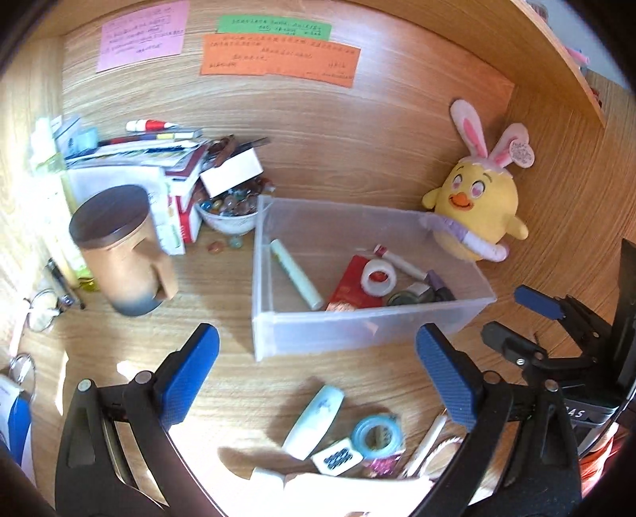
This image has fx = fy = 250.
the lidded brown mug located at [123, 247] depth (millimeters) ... 153
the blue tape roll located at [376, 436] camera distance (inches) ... 6.4
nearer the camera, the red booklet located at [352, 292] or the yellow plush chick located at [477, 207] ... red booklet
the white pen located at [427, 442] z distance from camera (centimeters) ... 15.9
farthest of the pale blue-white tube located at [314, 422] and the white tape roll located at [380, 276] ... white tape roll
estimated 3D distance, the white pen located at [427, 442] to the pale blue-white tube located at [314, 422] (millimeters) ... 110
